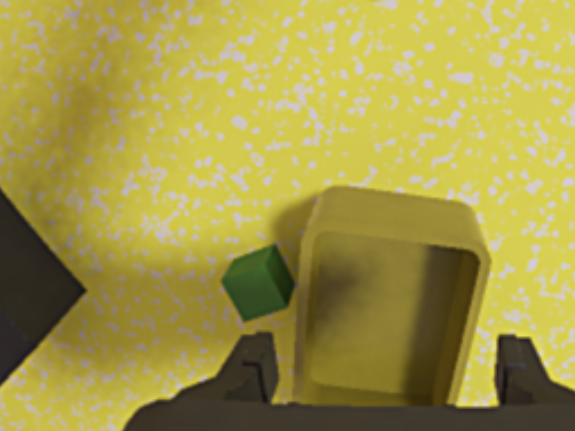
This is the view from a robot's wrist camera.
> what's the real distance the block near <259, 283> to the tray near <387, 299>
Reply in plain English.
It's about 2.6 in.
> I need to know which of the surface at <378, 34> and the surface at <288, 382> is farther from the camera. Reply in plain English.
The surface at <288, 382>, I'd say.
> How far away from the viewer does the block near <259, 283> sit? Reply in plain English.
Roughly 10.3 in.
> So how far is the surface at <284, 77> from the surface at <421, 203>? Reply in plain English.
Somewhere around 3.3 in.
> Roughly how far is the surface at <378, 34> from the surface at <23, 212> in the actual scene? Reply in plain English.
My estimate is 8.4 in.
